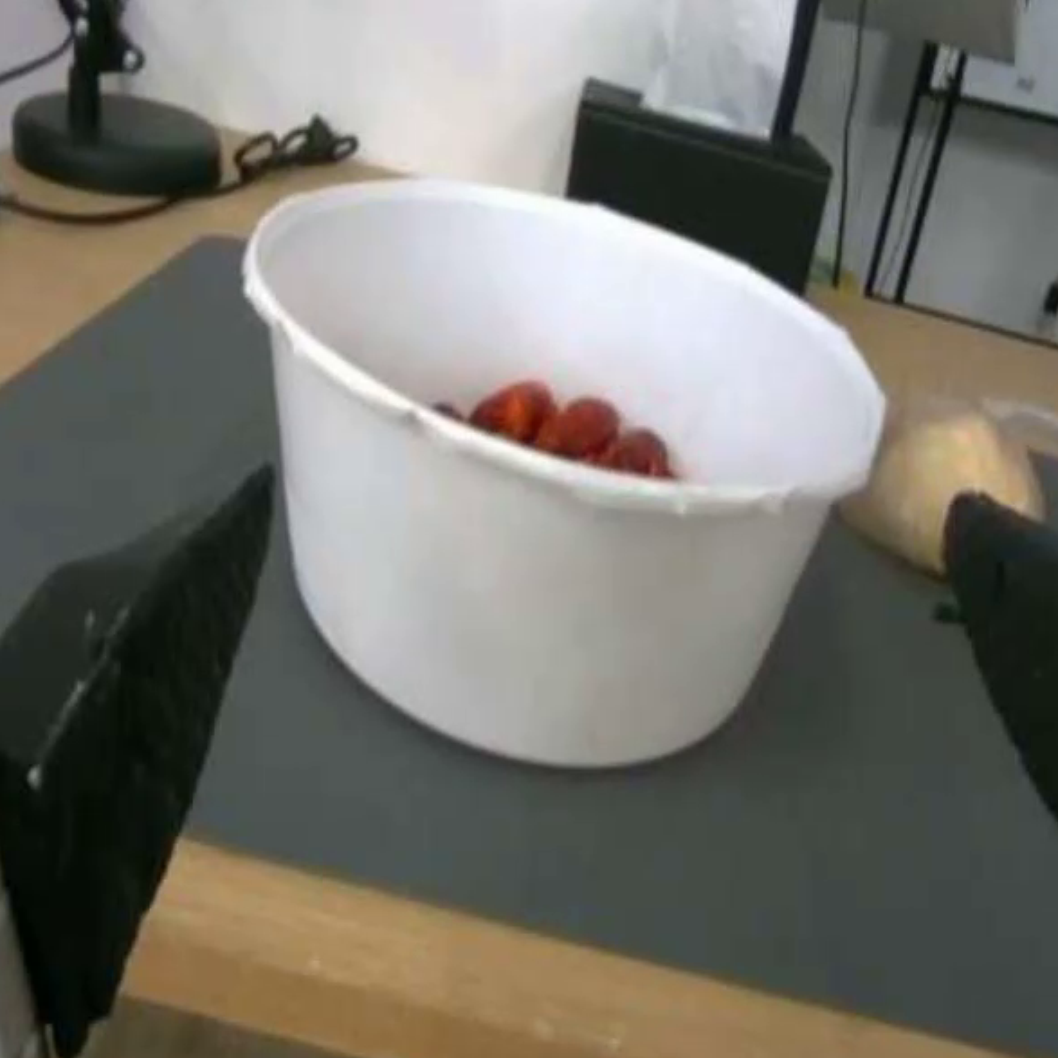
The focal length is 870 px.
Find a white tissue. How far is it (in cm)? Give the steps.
Pixel: (729, 2)
Opposite edges: (658, 25), (787, 52)
Apparent size = √((787 - 658)² + (52 - 25)²) = 132 px
True size ≈ 10.2 cm
Depth = focal length · true size / apparent size = 870 · 10.2 / 132 = 67.2 cm
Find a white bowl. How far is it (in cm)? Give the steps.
Pixel: (572, 615)
Opposite edges: (274, 376), (798, 575)
Apparent size = √((798 - 274)² + (575 - 376)²) = 561 px
True size ≈ 17.4 cm
Depth = focal length · true size / apparent size = 870 · 17.4 / 561 = 27.0 cm
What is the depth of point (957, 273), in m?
2.93
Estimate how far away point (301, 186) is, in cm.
73.5
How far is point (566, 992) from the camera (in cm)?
23.2
